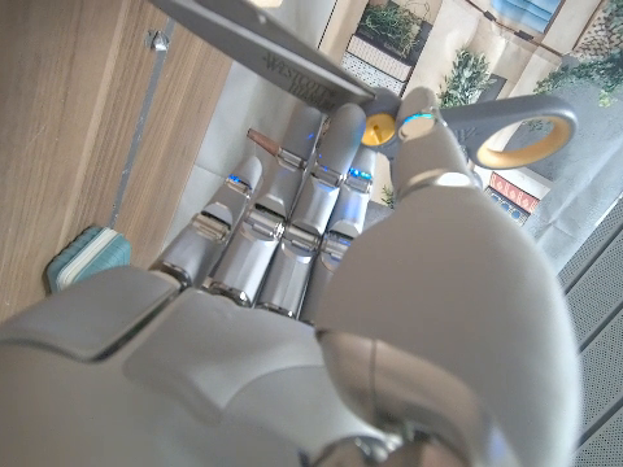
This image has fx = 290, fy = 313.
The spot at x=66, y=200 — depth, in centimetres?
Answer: 27.7
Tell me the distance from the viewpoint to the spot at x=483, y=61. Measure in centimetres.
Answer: 57.8
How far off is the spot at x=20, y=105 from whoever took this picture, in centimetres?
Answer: 19.2
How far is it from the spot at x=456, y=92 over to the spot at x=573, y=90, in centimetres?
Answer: 23.2
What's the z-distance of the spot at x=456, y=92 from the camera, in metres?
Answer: 0.574
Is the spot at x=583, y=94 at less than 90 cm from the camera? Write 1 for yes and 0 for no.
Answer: 1
